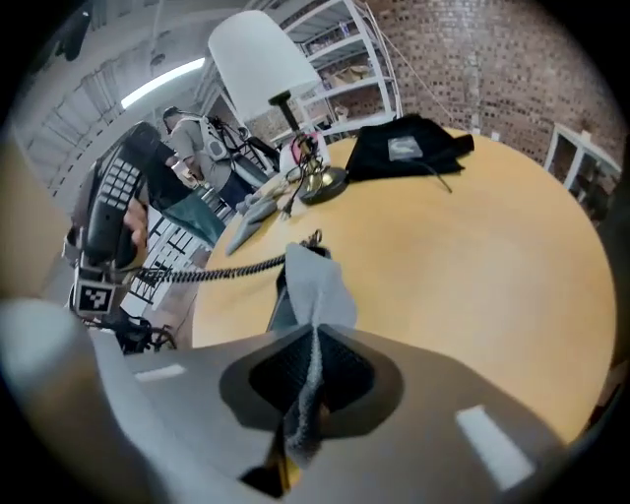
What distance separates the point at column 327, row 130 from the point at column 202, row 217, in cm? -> 164.6
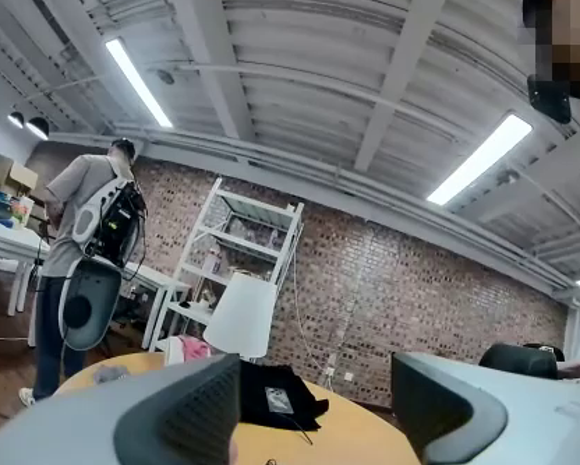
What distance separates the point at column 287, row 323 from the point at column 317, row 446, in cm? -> 199.0
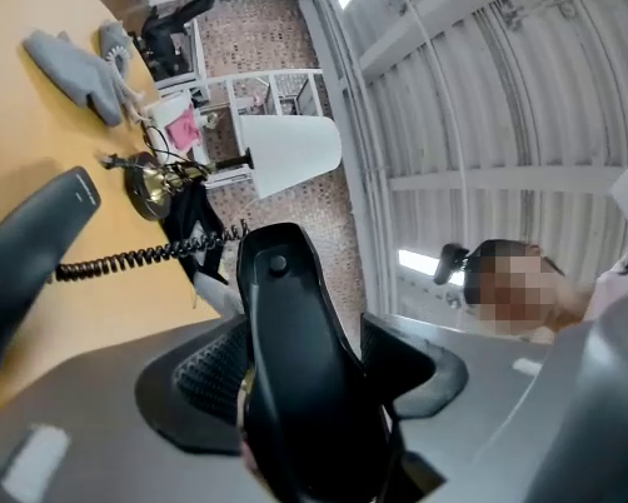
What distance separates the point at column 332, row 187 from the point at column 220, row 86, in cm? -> 198.8
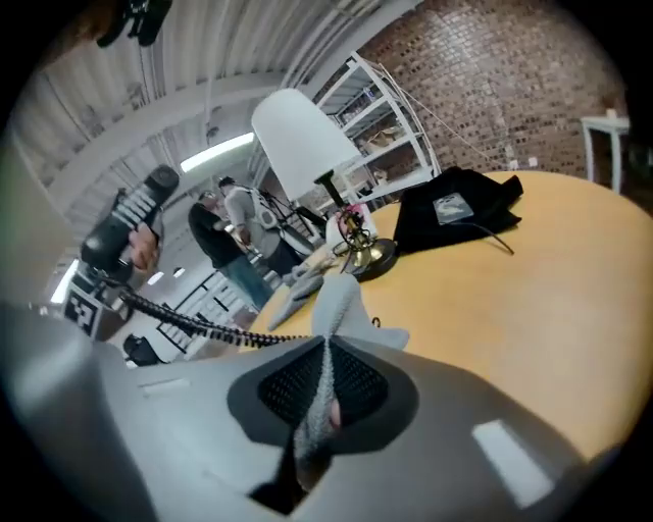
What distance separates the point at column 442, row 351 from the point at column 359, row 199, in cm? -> 207.2
